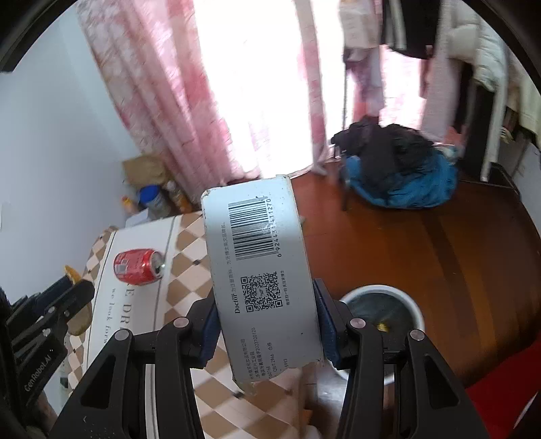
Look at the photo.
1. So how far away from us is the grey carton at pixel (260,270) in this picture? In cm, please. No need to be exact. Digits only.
10
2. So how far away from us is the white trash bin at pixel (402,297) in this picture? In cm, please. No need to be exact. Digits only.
41
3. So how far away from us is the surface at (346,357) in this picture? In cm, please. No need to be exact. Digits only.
6
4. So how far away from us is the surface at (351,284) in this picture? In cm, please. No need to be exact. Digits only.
71
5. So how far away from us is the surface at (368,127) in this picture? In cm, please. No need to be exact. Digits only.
78
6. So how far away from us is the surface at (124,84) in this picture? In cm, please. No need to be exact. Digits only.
51
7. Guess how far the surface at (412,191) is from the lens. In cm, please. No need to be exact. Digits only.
71
